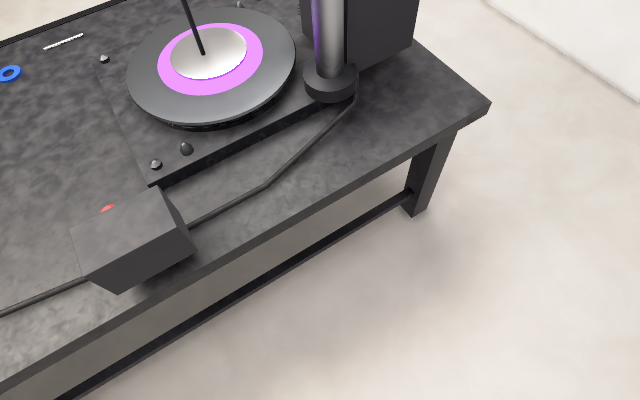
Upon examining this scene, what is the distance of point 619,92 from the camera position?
7.423 feet

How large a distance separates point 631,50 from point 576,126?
512mm

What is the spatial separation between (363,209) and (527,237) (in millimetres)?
815

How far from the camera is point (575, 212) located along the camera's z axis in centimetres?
188.1

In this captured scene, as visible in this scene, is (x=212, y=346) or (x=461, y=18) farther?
(x=461, y=18)

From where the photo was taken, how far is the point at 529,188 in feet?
6.446

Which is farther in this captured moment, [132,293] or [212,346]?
[212,346]

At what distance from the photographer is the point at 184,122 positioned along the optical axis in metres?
1.134

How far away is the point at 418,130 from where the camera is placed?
3.965 feet

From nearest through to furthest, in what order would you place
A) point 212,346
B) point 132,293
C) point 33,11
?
1. point 132,293
2. point 212,346
3. point 33,11

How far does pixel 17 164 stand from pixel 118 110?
0.372m

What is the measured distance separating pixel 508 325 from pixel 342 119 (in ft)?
3.862

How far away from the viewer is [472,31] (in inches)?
103.09

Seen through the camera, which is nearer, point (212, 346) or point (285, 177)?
point (285, 177)

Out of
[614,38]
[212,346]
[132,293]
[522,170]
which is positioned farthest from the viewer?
[614,38]

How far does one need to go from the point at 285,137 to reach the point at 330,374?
101.9 cm

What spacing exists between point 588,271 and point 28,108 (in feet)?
8.012

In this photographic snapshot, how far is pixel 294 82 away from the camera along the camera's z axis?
50.12 inches

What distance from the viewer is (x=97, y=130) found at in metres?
1.287

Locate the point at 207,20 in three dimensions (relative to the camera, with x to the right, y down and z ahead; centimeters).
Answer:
(-41.8, -66.7, 137.8)

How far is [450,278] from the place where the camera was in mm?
1747

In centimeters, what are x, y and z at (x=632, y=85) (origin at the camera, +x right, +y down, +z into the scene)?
(184.8, -67.7, 219.4)

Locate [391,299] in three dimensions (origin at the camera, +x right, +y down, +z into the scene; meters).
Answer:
(0.330, 0.460, 1.714)
